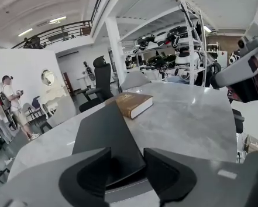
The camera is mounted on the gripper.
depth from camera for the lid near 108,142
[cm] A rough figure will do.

12cm

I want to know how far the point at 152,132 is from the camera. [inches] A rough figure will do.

11in

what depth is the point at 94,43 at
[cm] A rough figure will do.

405cm

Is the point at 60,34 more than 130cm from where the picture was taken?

yep

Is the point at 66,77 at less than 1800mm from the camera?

nope

